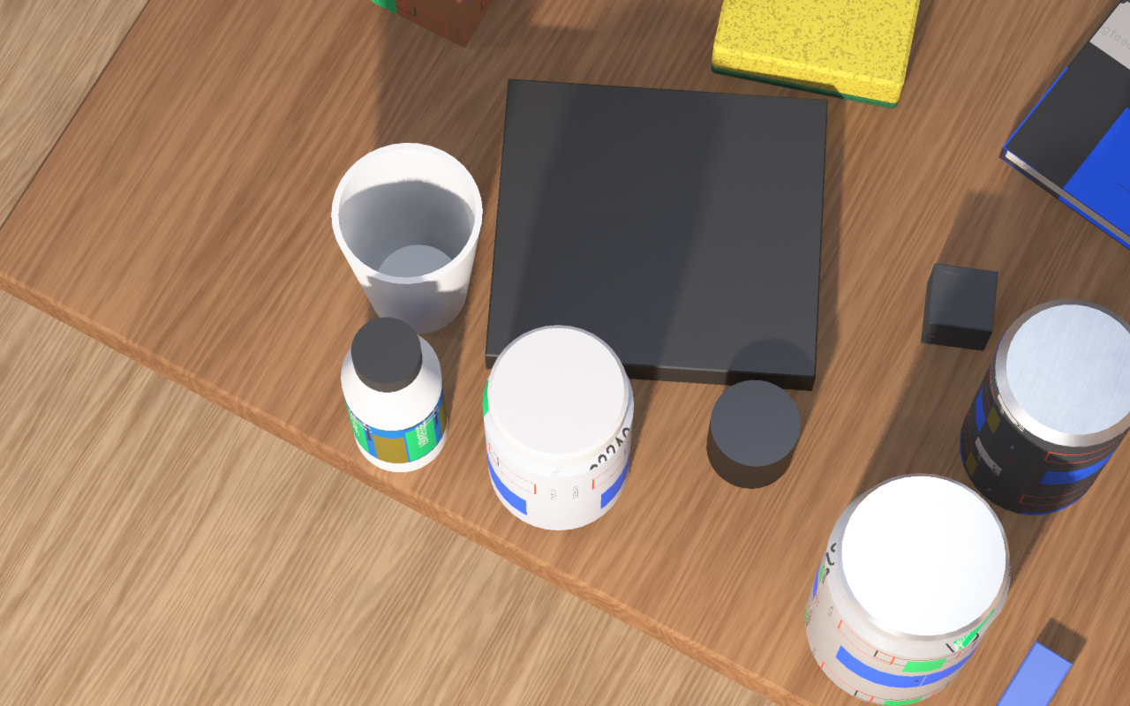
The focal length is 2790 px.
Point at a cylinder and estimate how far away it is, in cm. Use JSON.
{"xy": [752, 434], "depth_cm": 126.1}
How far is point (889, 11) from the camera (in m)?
1.337
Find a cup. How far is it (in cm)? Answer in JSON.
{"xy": [410, 232], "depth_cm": 131.4}
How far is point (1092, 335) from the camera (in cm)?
118.8
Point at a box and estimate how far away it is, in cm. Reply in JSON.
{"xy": [663, 229], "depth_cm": 131.0}
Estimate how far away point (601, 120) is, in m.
1.327
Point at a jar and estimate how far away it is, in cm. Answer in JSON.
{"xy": [907, 589], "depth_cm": 114.5}
